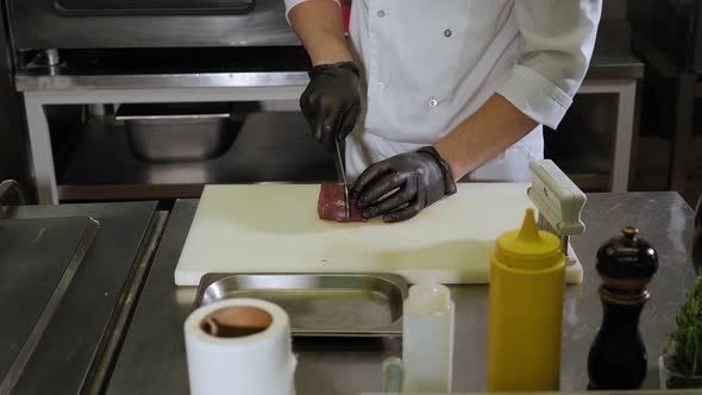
The breadth of the yellow bottle cap is about 0.07 m.
The longest side of the pepper grinder is approximately 0.18 m.
The segment joining the stainless steel tray at pixel (320, 300) and the yellow squeeze bottle at pixel (526, 311) has a length of 0.46 m.
In the real scene, the pepper grinder at pixel (621, 313) and the knife at pixel (342, 175) are separated by 0.68 m, point to point.
The longest measurement of the stainless steel tray at pixel (320, 300) is around 0.28 m.
The real width of the yellow squeeze bottle at pixel (526, 311) is roughly 0.08 m.
A gripper closing on the black latex glove at pixel (407, 183) needs an opening of about 0.09 m.
